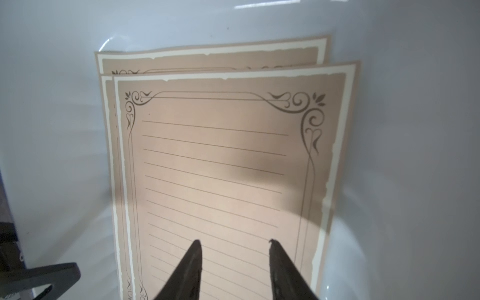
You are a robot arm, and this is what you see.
[INFO] wrist cam up-down from the gripper axis to the paper @ x=227, y=146 (centimetres; use signs: + is up): +3.7
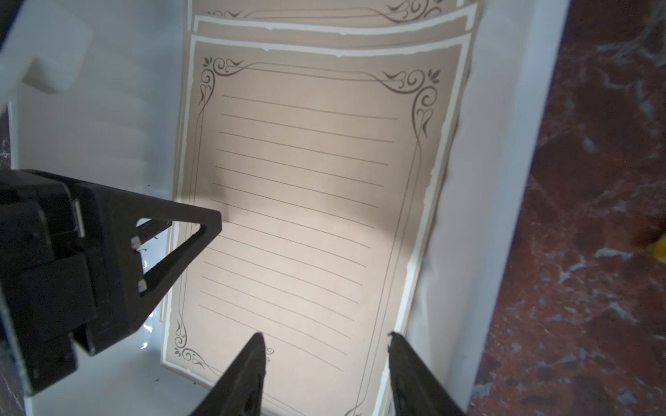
[INFO] wrist cam up-down from the gripper axis to the paper @ x=357, y=18 (centimetres; positive means up): +12.1
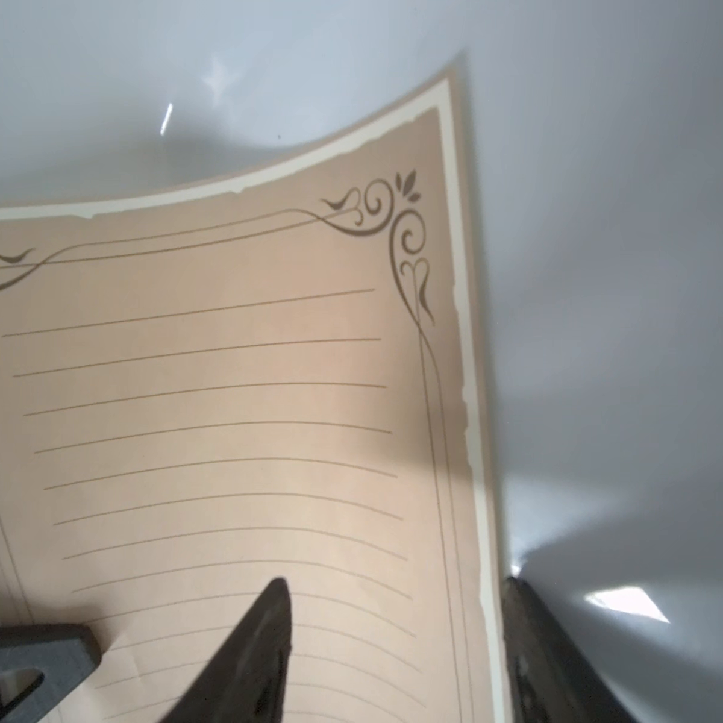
[INFO] wrist cam up-down from the gripper axis to the paper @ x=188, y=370 (centimetres; use signs: + is up): +3.0
